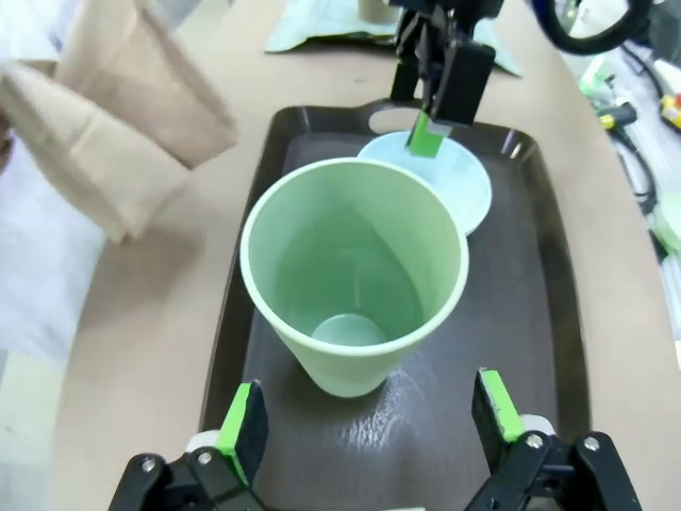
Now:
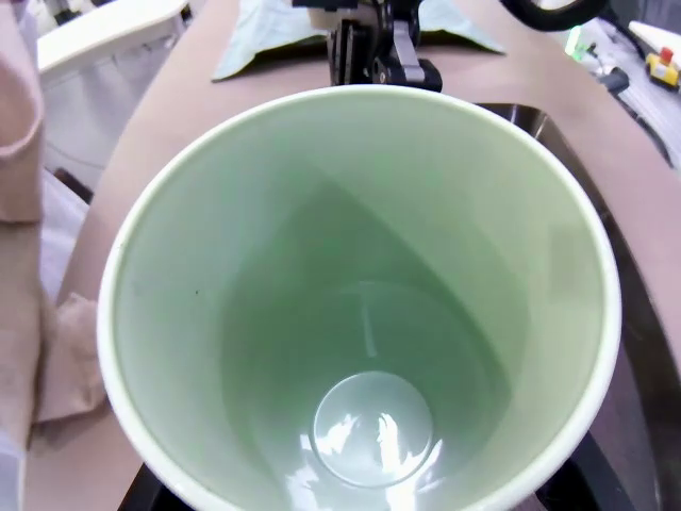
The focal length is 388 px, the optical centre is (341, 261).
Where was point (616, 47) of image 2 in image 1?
[637, 80]
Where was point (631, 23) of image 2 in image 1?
[657, 62]
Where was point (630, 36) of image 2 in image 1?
[652, 74]
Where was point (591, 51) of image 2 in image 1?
[608, 82]
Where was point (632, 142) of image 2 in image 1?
[610, 178]
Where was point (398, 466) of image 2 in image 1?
hidden
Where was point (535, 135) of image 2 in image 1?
[524, 158]
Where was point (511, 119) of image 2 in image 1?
[507, 141]
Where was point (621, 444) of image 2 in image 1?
[534, 403]
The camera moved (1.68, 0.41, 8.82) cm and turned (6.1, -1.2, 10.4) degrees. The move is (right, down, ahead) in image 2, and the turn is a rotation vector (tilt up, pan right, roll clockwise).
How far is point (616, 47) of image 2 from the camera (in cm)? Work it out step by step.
Match in image 1: (637, 80)
Lens distortion: too large to triangulate
Depth ≈ 76.1 cm
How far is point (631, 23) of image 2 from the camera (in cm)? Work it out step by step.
Match in image 1: (657, 62)
Lens distortion: too large to triangulate
Depth ≈ 73.1 cm
